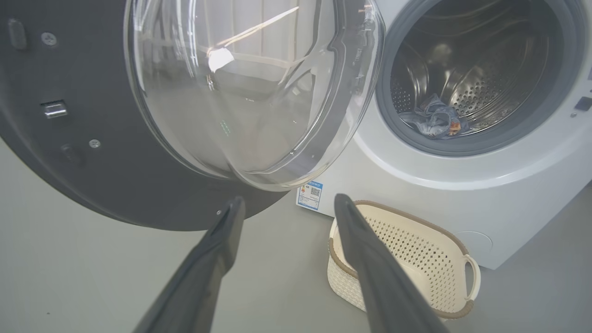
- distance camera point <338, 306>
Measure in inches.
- 20.0 inches
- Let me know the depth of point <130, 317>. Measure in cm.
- 46.1 centimeters
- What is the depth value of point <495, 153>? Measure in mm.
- 458 millimeters
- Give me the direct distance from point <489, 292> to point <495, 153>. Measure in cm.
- 36.1 centimeters
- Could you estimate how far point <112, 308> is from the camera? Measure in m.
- 0.470 meters
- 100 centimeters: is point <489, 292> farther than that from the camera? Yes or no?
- No
